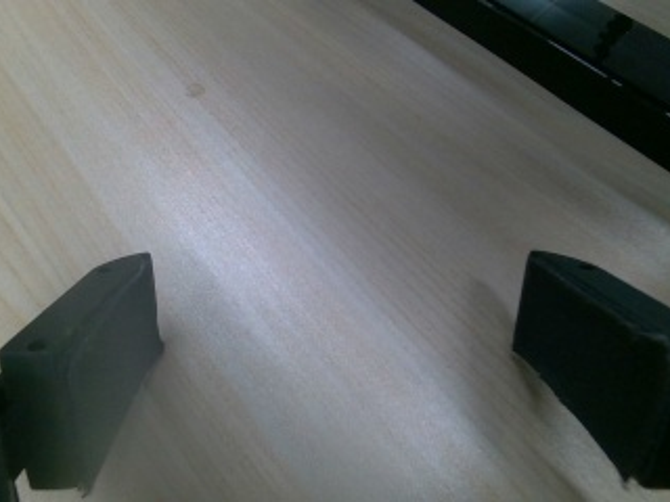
<question>How far away from the viewer does the spot at (419, 34) sit?
[a] 33.6 cm [b] 15.6 cm</question>
<answer>b</answer>
<question>I'd like the distance from the camera to the spot at (648, 331).
[a] 6.8 cm [b] 3.7 cm</question>
<answer>a</answer>
<question>closer one? the spot at (608, 450) / the spot at (254, 310)
[a] the spot at (608, 450) [b] the spot at (254, 310)</question>
<answer>a</answer>
